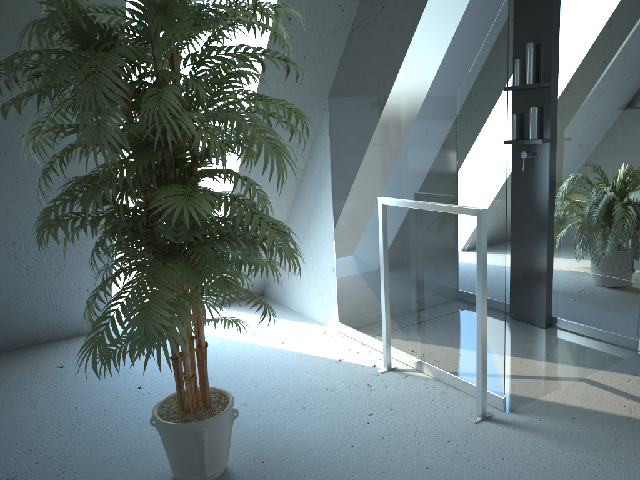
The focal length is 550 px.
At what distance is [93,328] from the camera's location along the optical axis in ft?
5.44

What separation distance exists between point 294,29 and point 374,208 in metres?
0.96

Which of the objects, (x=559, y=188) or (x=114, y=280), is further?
(x=559, y=188)

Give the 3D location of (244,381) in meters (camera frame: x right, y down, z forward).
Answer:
(-0.37, 0.69, 2.71)

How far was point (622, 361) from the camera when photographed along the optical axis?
2708mm

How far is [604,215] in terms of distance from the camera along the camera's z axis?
2859mm

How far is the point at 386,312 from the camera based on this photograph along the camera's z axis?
2.69 metres

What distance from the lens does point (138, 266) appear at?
184cm

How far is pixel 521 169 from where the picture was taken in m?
3.17

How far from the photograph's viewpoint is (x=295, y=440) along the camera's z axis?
7.12ft

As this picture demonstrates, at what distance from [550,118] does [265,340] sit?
2006 mm

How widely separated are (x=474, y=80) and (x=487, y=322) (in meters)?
0.99

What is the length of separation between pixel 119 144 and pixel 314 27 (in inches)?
55.4

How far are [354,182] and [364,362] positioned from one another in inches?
37.4

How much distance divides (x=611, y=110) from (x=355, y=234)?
4.66 feet

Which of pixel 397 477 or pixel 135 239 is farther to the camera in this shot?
pixel 397 477

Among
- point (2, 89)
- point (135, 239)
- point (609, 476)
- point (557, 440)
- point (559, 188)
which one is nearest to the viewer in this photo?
point (135, 239)

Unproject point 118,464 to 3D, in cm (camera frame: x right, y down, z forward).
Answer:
(-75, 84, 207)

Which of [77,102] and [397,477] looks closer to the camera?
[77,102]

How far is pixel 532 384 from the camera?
2523 millimetres

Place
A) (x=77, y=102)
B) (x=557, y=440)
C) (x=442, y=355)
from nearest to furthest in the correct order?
(x=77, y=102)
(x=557, y=440)
(x=442, y=355)

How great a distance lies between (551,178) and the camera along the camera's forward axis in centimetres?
304

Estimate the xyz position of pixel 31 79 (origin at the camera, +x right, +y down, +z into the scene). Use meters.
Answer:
(-0.91, -0.51, 1.76)
